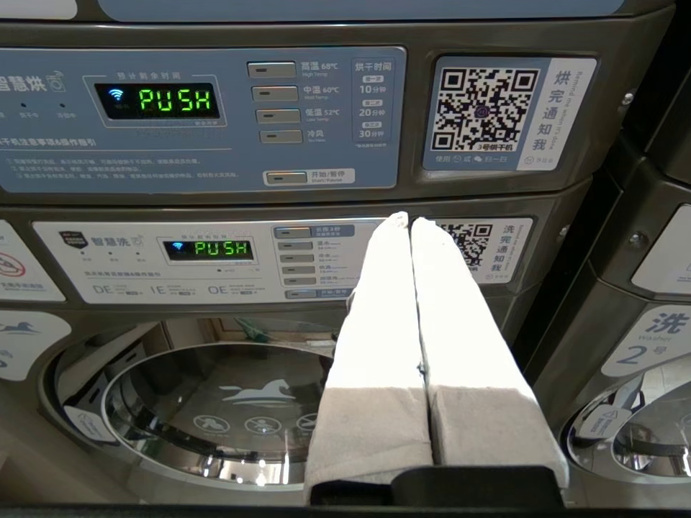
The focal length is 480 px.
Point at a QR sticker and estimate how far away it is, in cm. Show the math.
Pixel: (485, 94)
Opposite edges: (435, 109), (527, 110)
Span in pixels = √((527 - 435)² + (110 - 109)²) = 92 px
Actual span ≈ 6.1 cm
Distance from the camera = focal length × actual span / span in pixels = 480 × 6.1 / 92 = 31.8 cm
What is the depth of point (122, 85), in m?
0.275
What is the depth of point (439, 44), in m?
0.270
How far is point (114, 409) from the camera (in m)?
0.644
